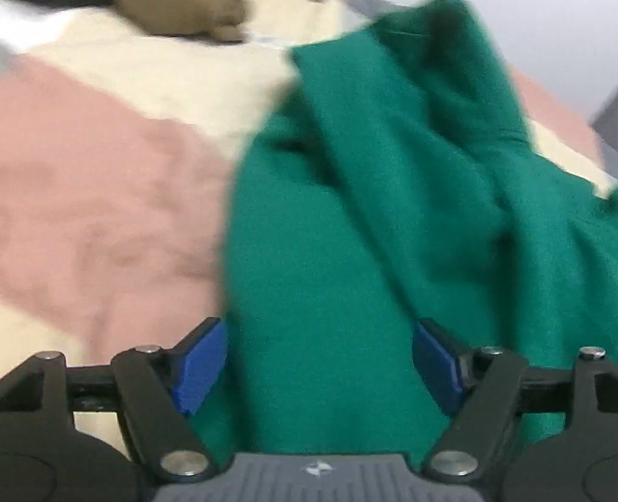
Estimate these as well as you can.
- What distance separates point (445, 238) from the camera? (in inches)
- Approximately 11.3 inches
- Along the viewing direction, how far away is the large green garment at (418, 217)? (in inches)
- Approximately 11.6 inches
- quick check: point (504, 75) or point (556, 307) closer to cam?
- Point (556, 307)
